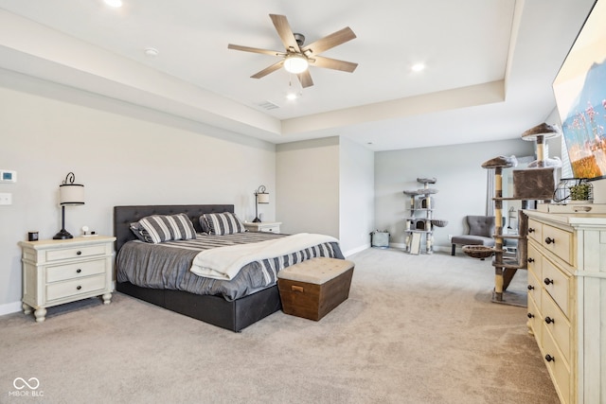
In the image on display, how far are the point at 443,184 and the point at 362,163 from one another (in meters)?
1.91

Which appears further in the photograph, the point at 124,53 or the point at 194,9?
the point at 124,53

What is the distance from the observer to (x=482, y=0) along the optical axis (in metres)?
2.36

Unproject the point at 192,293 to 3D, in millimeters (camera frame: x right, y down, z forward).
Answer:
(-1055, 879, 2852)

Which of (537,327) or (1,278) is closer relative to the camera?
(537,327)

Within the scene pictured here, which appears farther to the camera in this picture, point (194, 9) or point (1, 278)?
point (1, 278)

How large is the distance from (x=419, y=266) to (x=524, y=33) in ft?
12.7

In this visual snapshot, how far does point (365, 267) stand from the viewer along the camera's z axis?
5.18m

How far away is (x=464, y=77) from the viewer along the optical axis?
3762 millimetres

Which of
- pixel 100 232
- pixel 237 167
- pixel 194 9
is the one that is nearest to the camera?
pixel 194 9

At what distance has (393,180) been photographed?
7.40 metres

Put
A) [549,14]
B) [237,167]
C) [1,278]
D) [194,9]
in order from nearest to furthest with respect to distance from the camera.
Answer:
[549,14] < [194,9] < [1,278] < [237,167]

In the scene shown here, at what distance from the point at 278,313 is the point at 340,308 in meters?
0.66

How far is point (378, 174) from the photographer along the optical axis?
7621 millimetres

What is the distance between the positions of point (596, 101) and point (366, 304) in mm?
2554

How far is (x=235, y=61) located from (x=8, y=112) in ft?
7.70

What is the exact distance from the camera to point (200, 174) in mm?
4973

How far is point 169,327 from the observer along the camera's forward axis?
2686 millimetres

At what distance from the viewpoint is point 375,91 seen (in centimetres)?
429

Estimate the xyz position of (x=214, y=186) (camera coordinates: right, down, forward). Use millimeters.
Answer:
(-1550, -265, 5219)

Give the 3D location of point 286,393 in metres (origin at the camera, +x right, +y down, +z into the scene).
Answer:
(-0.10, 1.15, 1.79)

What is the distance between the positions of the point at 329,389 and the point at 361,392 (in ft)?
0.62

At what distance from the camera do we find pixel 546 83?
3.27 m
